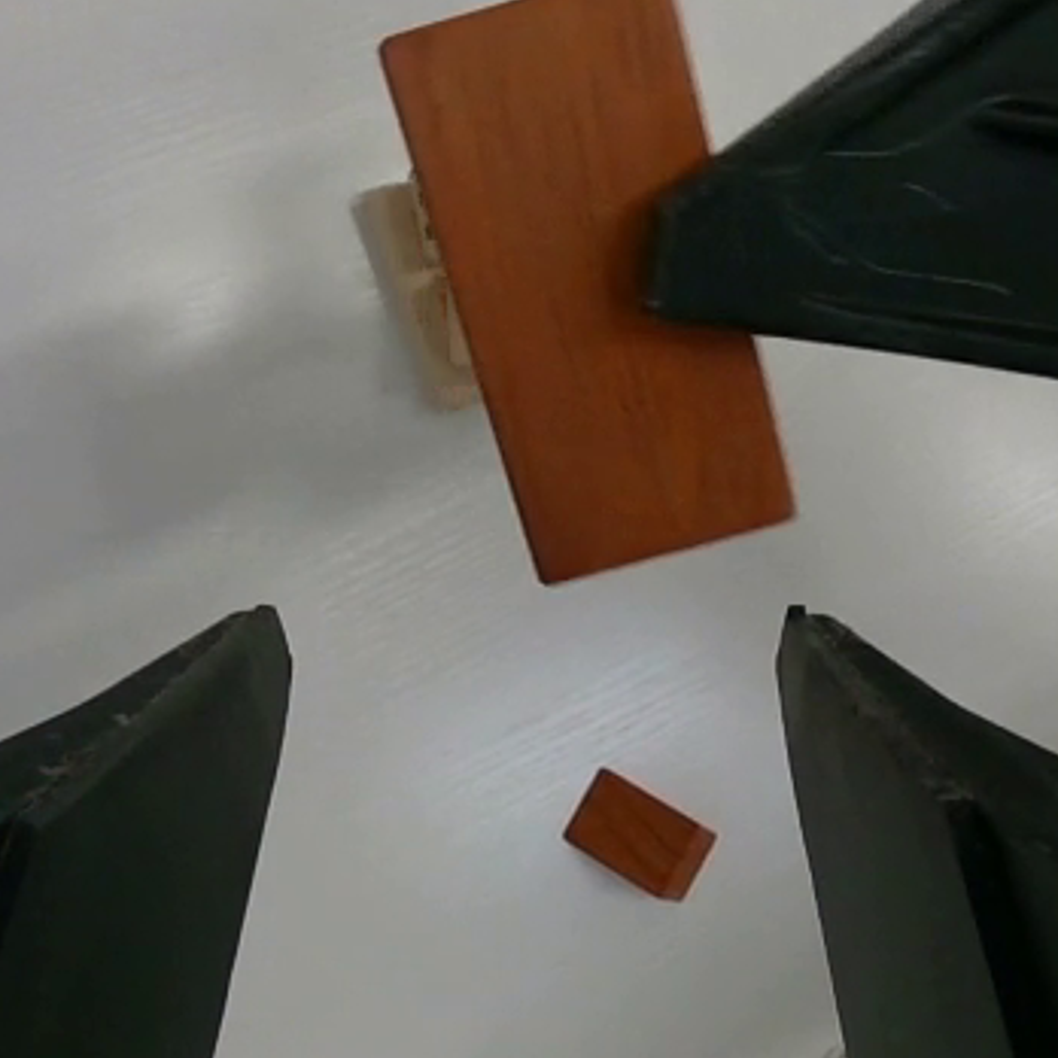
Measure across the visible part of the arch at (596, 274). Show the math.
Actual span ~ 5.8 cm
Edge pixels: (520, 0), (674, 551)
Apparent span = sqrt((674 - 520)**2 + (551 - 0)**2) = 572 px
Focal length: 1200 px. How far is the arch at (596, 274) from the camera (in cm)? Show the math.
Depth = focal length * actual span / apparent span = 1200 * 5.8 / 572 = 12.2 cm
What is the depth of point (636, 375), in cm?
12.5
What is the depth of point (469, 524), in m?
0.410
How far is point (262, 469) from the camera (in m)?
0.381
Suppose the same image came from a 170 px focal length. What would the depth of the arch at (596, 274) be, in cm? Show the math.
Depth = focal length * actual span / apparent span = 170 * 5.8 / 572 = 1.7 cm
